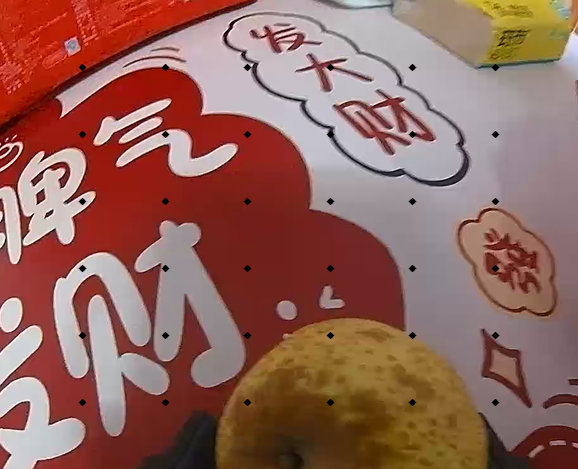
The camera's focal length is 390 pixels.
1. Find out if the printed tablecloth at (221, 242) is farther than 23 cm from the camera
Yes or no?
no
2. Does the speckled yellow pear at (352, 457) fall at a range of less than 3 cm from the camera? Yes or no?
no
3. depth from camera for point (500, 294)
That's 14.4 cm.
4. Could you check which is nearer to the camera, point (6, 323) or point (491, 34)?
Should be point (6, 323).
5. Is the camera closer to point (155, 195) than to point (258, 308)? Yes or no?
no
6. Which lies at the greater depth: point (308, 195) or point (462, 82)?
My answer is point (462, 82).
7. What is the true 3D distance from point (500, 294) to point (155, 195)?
Around 15.7 cm, point to point.
